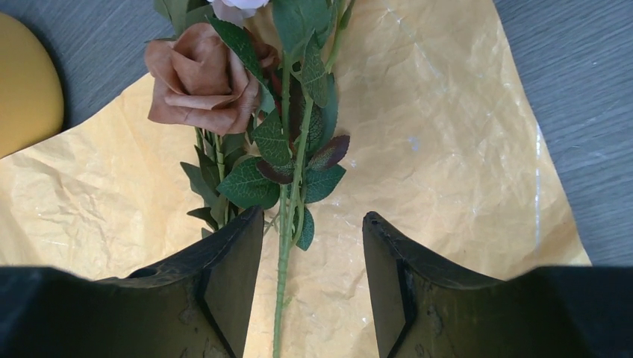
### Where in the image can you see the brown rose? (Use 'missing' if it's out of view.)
(198, 78)

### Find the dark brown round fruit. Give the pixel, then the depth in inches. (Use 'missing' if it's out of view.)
missing

